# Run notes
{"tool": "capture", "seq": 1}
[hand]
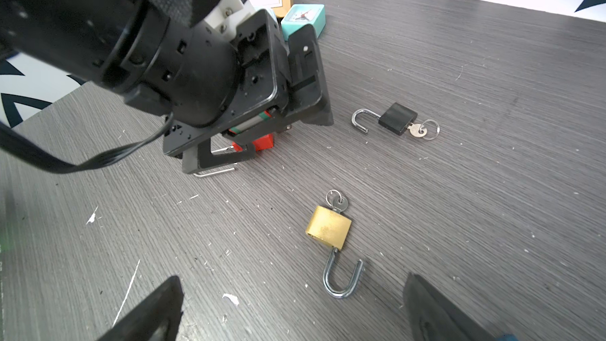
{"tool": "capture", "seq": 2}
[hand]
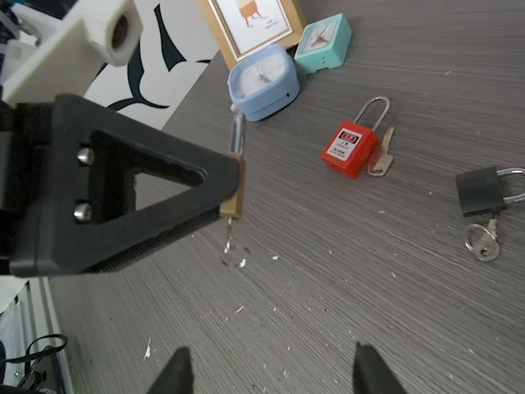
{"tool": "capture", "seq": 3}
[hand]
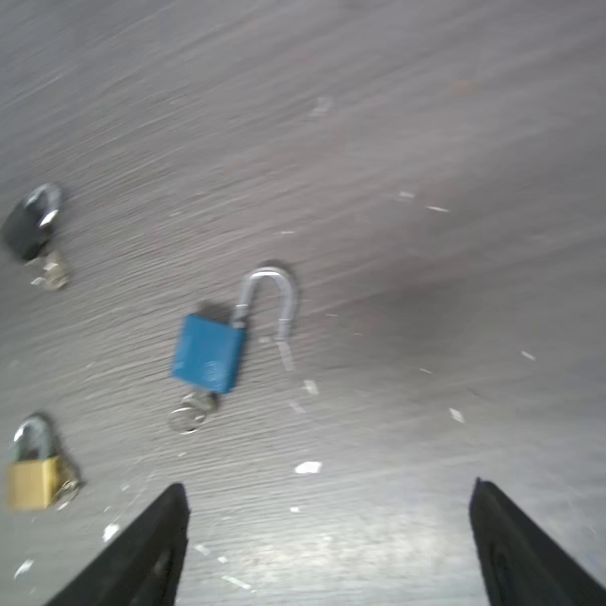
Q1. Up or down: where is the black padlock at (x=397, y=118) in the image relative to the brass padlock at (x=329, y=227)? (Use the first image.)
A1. Up

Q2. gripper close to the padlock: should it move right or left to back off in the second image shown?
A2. Left

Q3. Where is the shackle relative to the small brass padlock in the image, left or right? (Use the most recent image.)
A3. Right

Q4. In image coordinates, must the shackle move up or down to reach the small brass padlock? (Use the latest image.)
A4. Down

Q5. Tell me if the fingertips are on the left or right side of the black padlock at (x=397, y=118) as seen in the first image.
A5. Left

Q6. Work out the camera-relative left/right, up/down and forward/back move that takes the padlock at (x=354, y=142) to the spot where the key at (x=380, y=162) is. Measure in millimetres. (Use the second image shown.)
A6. 23 mm to the right / 18 mm down / 8 mm back

